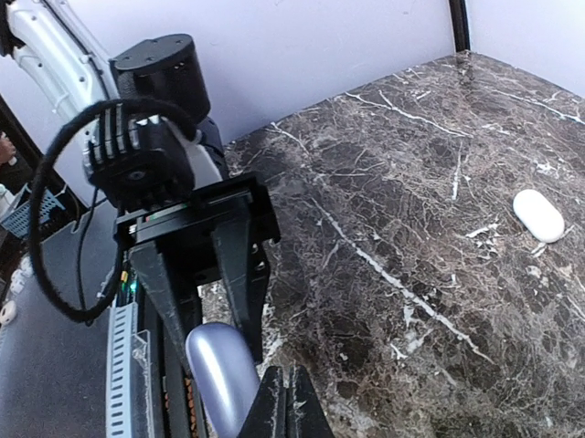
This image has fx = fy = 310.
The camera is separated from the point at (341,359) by 0.242 m.
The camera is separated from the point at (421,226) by 0.307 m.
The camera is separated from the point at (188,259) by 0.191 m.
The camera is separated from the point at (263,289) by 0.195 m.
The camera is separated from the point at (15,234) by 0.698 m.
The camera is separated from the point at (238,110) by 0.604 m.
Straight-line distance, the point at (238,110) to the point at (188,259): 0.482 m.
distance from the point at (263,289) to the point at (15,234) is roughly 0.938 m
